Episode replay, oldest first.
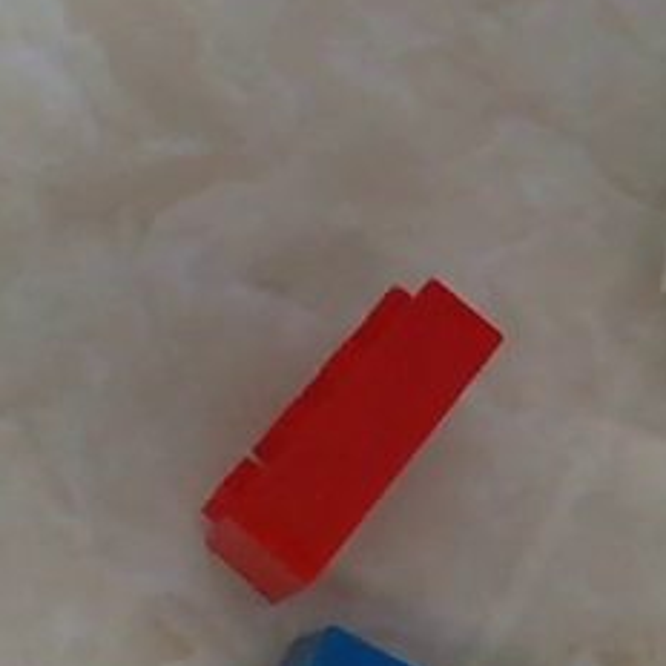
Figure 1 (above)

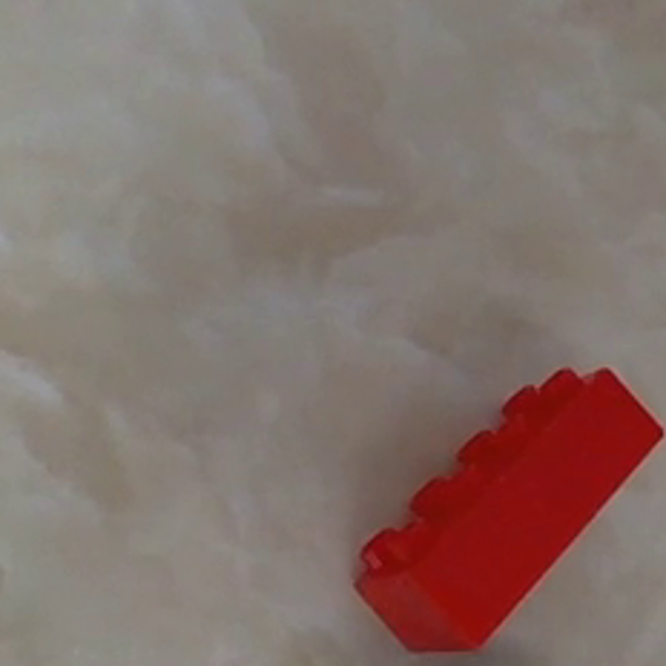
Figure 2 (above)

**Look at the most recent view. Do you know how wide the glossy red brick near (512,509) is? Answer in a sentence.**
The glossy red brick near (512,509) has a width of 29 mm.

